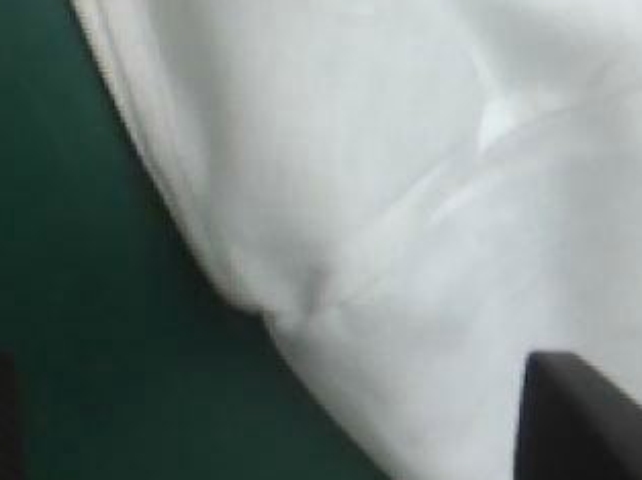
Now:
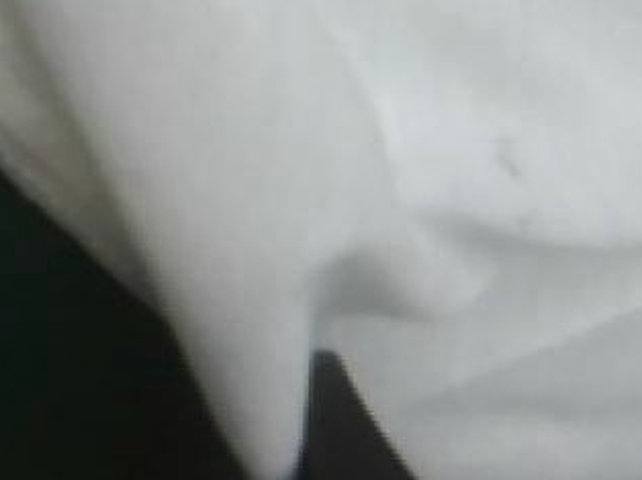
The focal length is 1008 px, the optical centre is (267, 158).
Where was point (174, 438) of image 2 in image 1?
on the gripper
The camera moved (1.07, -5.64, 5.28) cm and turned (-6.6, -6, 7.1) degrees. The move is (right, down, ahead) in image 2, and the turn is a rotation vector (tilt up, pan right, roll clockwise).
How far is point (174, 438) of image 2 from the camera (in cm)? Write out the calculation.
Match in image 1: it moves with the camera, so can't triangulate
Depth by eye ≈ 9.4 cm
